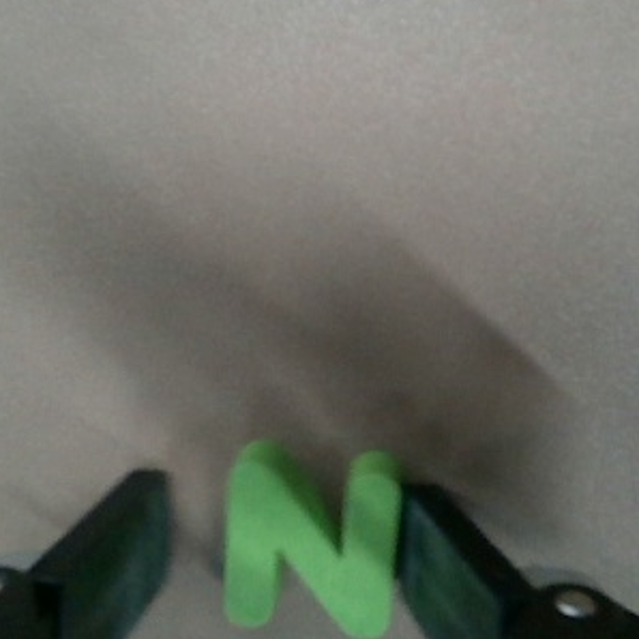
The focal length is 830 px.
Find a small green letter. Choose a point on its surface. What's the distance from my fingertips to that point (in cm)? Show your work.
Where the fingertips would meet: at (286, 533), depth: about 16.4 cm
Small green letter: at (277, 515), depth: about 14.2 cm
Forward = object depth - fingertip depth = 14.2 - 16.4 = -2.2 cm
Right of the fingertips: about 0.0 cm
Down from the fingertips: about -1.1 cm
Straight-line distance = sqrt(forward^2 + right^2 + down^2) = sqrt((-2.2)^2 + 0.0^2 + (-1.1)^2) = 2.5 cm
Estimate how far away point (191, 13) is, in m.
0.135
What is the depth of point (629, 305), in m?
0.139
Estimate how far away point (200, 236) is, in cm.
14.2
